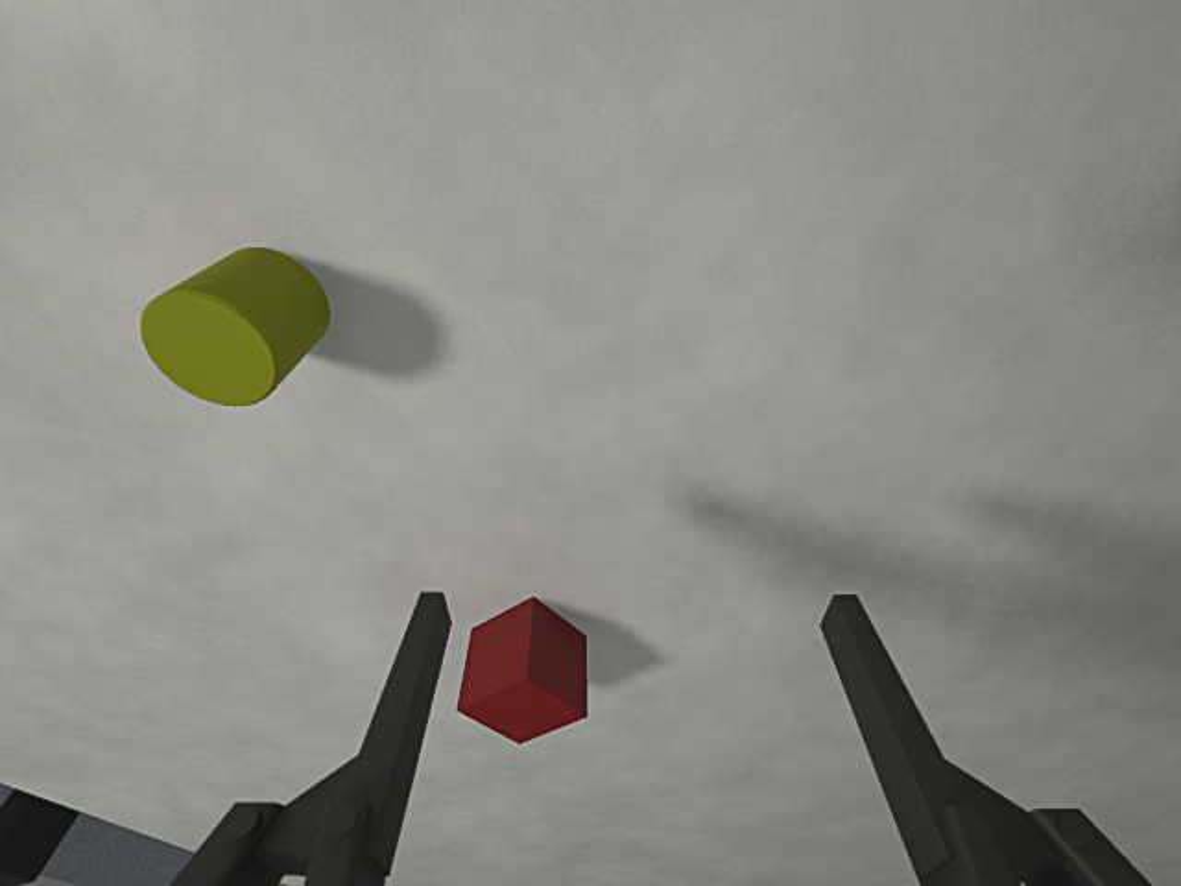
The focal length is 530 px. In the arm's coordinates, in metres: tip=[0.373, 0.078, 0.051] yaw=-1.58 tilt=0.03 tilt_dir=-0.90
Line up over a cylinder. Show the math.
Cylinder: at (237, 325)
Going straight down, the gripper lands at: (618, 436)
Offset right in the picture ≈ -0.088 m
Offset up in the picture ≈ 0.054 m
Picture right, in the arm's axes = (cos(yaw), sin(yaw)) = (cos(-1.58), sin(-1.58)) = (-0.009, -1.000)
Picture up, in the arm's axes = (-sin(yaw), cos(yaw)) = (1.000, -0.009)
Move = offset right · picture right + offset up · picture up = -0.088 · (-0.009, -1.000) + 0.054 · (1.000, -0.009) = (0.055, 0.088) m
New position = tip + move = (0.373, 0.078) + (0.055, 0.088) = (0.428, 0.166) m
Distance to move = √(0.055² + 0.088²) = 0.104 m
Lined up to begin with (within 0.02 m)? 0.104 ≥ 0.02, so no
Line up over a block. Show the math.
Block: at (524, 672)
Going straight down, the gripper lands at: (618, 436)
Offset right in the picture ≈ -0.034 m
Offset up in the picture ≈ -0.083 m
Picture right, in the arm's axes = (cos(yaw), sin(yaw)) = (cos(-1.58), sin(-1.58)) = (-0.009, -1.000)
Picture up, in the arm's axes = (-sin(yaw), cos(yaw)) = (1.000, -0.009)
Move = offset right · picture right + offset up · picture up = -0.034 · (-0.009, -1.000) + (-0.083) · (1.000, -0.009) = (-0.083, 0.035) m
New position = tip + move = (0.373, 0.078) + (-0.083, 0.035) = (0.290, 0.113) m
Distance to move = √((-0.083)² + 0.035²) = 0.090 m
Lined up to begin with (within 0.02 m)? 0.090 ≥ 0.02, so no
